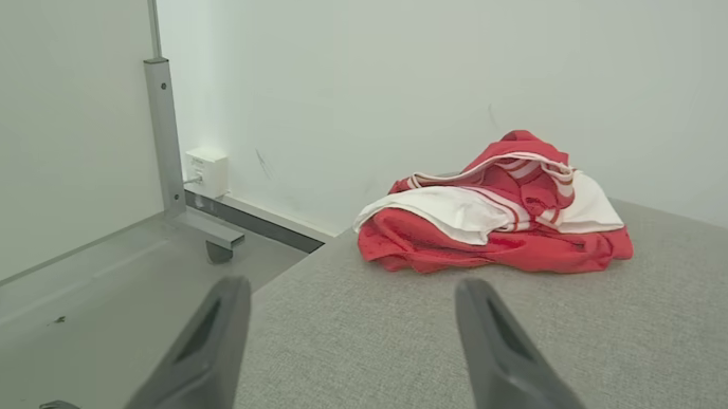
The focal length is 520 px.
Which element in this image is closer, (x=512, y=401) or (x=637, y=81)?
(x=512, y=401)

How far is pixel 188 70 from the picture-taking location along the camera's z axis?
1.034m

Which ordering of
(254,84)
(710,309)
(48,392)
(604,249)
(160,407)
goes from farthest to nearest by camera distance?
(254,84) → (48,392) → (604,249) → (710,309) → (160,407)

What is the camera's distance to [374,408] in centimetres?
27.9

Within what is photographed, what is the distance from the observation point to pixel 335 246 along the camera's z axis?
0.437 m

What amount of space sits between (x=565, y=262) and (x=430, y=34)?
0.528m

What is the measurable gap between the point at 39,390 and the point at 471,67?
783 millimetres

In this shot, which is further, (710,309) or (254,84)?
(254,84)

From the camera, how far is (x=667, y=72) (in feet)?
2.239

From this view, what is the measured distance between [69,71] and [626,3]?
0.792m

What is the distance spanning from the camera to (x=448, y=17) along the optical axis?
799mm

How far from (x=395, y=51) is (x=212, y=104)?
0.427m

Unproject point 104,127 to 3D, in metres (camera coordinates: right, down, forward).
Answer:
(-0.446, -0.133, 0.876)

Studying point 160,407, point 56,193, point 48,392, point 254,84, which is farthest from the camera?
point 254,84

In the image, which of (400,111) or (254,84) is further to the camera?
(254,84)

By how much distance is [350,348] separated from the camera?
321 millimetres

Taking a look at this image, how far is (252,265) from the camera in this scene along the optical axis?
1.020 metres

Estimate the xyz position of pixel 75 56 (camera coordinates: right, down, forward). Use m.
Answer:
(-0.451, -0.232, 0.807)

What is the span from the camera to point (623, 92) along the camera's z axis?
0.711 m

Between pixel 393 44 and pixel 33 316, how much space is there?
2.479ft

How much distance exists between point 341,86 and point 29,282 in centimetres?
66.1

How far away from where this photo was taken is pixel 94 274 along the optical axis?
3.208ft

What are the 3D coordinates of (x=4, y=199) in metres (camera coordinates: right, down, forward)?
(-0.552, -0.011, 0.757)
